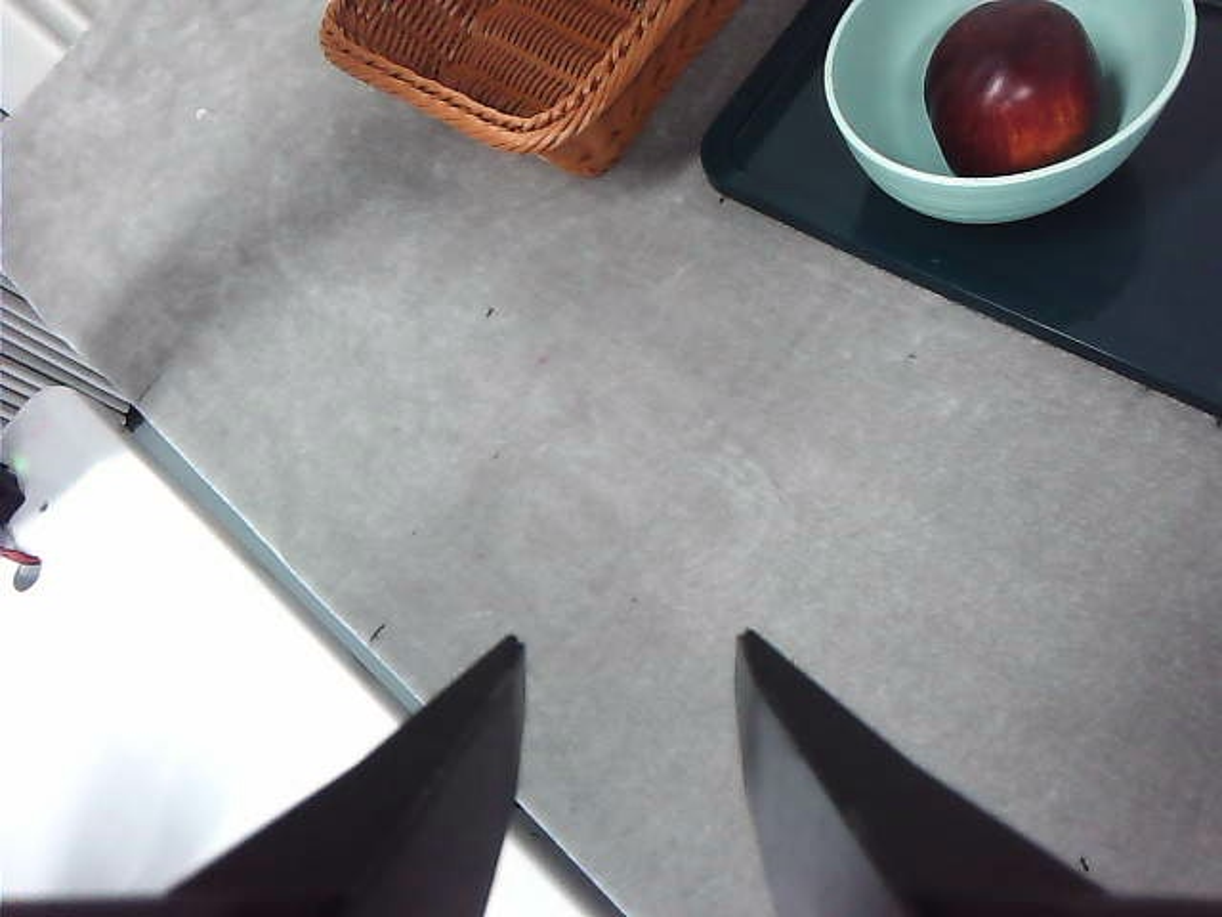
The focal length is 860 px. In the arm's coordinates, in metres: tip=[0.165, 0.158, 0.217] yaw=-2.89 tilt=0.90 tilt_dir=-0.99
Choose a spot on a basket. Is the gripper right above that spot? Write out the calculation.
Basket: at (510, 90)
Going straight down, the gripper lands at: (849, 792)
Gap right in the picture ≈ -0.133 m
Gap up in the picture ≈ 0.347 m
Picture right, in the arm's axes = (cos(yaw), sin(yaw)) = (cos(-2.89), sin(-2.89)) = (-0.969, -0.249)
Picture up, in the arm's axes = (-sin(yaw), cos(yaw)) = (0.249, -0.969)
Move = gap right · picture right + gap up · picture up = -0.133 · (-0.969, -0.249) + 0.347 · (0.249, -0.969) = (0.215, -0.303) m
New position = tip + move = (0.165, 0.158) + (0.215, -0.303) = (0.380, -0.145) m
Length of the move = √(0.215² + (-0.303)²) = 0.372 m
Lined up (within 0.02 m)? 0.372 ≥ 0.02, so no
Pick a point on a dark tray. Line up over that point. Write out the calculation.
Dark tray: at (1114, 276)
Going straight down, the gripper lands at: (849, 792)
Gap right in the picture ≈ 0.116 m
Gap up in the picture ≈ 0.174 m
Picture right, in the arm's axes = (cos(yaw), sin(yaw)) = (cos(-2.89), sin(-2.89)) = (-0.969, -0.249)
Picture up, in the arm's axes = (-sin(yaw), cos(yaw)) = (0.249, -0.969)
Move = gap right · picture right + gap up · picture up = 0.116 · (-0.969, -0.249) + 0.174 · (0.249, -0.969) = (-0.069, -0.197) m
New position = tip + move = (0.165, 0.158) + (-0.069, -0.197) = (0.096, -0.039) m
Length of the move = √((-0.069)² + (-0.197)²) = 0.209 m
Lined up to begin with (within 0.02 m)? 0.209 ≥ 0.02, so no
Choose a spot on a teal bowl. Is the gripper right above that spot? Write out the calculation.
Teal bowl: at (884, 39)
Going straight down, the gripper lands at: (849, 792)
Gap right in the picture ≈ 0.053 m
Gap up in the picture ≈ 0.277 m
Picture right, in the arm's axes = (cos(yaw), sin(yaw)) = (cos(-2.89), sin(-2.89)) = (-0.969, -0.249)
Picture up, in the arm's axes = (-sin(yaw), cos(yaw)) = (0.249, -0.969)
Move = gap right · picture right + gap up · picture up = 0.053 · (-0.969, -0.249) + 0.277 · (0.249, -0.969) = (0.018, -0.282) m
New position = tip + move = (0.165, 0.158) + (0.018, -0.282) = (0.183, -0.124) m
Length of the move = √(0.018² + (-0.282)²) = 0.283 m
Lined up (within 0.02 m)? 0.283 ≥ 0.02, so no
